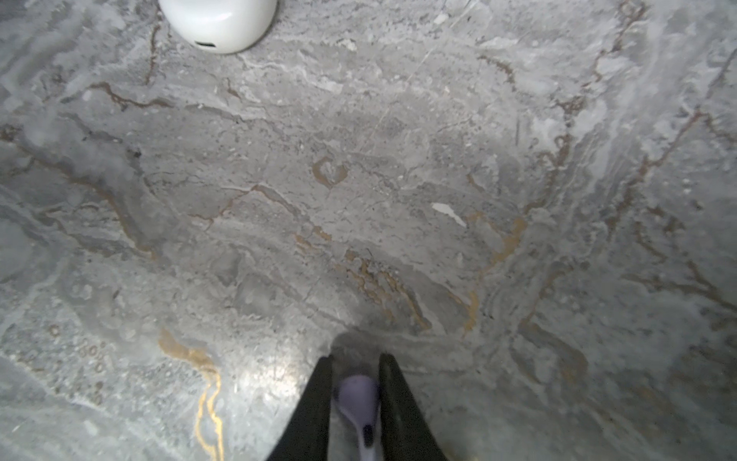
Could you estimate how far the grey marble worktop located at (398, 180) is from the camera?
10.5 centimetres

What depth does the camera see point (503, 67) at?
10.5 centimetres

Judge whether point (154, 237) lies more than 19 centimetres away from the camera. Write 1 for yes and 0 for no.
0

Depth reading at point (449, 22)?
10.9 centimetres

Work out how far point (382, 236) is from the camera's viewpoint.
10.3 centimetres

